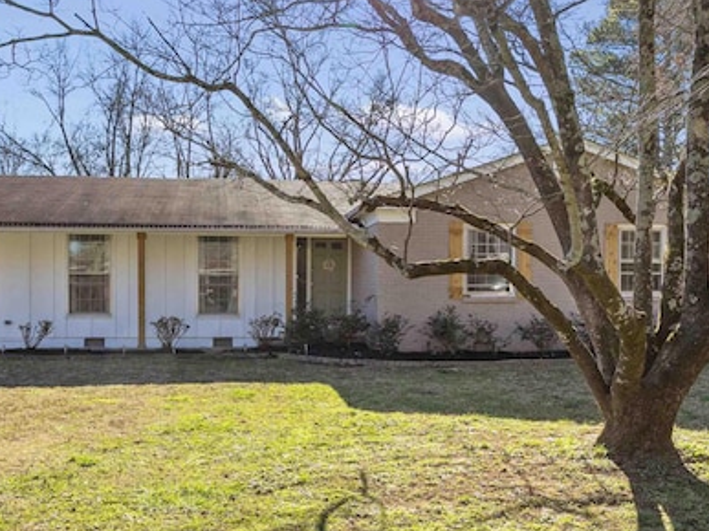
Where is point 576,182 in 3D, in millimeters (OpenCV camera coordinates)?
(1547, -580, 4844)

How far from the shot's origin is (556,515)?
4.10 m

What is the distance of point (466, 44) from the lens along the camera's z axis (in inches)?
194

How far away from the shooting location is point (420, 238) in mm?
12367

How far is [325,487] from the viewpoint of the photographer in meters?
4.52

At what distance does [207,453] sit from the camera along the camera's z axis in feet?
17.6

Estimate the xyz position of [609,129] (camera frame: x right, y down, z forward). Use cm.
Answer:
(217, -116, 595)

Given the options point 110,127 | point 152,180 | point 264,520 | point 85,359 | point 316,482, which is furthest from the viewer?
point 110,127

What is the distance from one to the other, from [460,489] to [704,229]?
264 cm

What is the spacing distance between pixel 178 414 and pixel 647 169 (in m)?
4.97

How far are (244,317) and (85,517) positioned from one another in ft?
31.0

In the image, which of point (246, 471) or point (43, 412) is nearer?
point (246, 471)

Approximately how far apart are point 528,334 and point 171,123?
8.72m

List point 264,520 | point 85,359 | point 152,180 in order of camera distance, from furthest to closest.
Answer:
point 152,180, point 85,359, point 264,520

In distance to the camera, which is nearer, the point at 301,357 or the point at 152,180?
the point at 301,357

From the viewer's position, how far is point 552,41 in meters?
4.98

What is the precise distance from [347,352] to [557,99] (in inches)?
315

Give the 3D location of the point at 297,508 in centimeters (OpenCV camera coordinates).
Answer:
(-36, 154, 413)

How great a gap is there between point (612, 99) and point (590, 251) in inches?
71.7

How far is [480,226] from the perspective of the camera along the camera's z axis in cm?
515

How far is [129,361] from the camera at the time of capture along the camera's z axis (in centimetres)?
1118

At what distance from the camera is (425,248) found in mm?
12352
